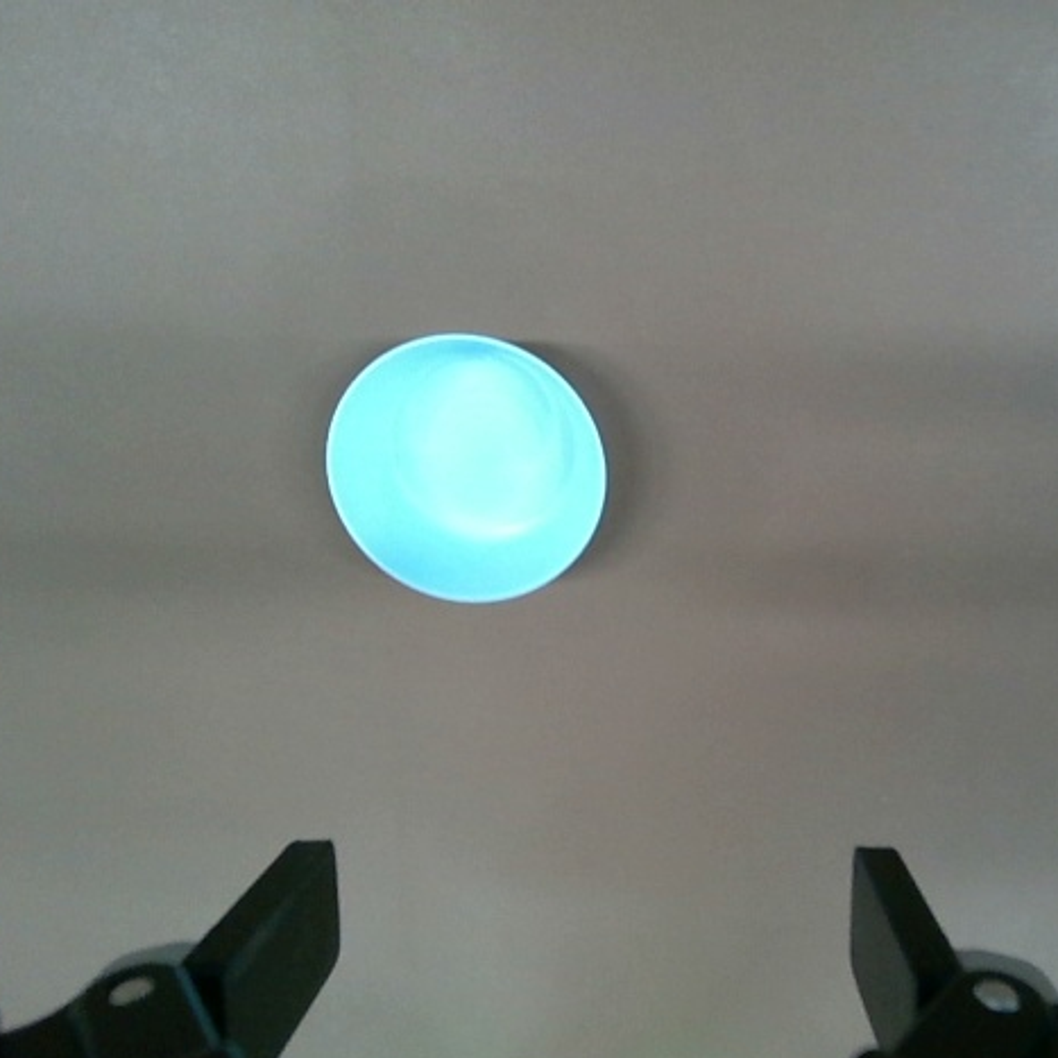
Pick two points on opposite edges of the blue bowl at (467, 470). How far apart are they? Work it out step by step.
True span ≈ 12.1 cm
Edge pixels: (366, 367), (568, 569)
Span in the image = sqrt((568 - 366)^2 + (569 - 367)^2) = 286 px
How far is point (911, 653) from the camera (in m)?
0.459
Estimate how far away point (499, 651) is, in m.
0.456
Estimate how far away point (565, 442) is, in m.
0.413
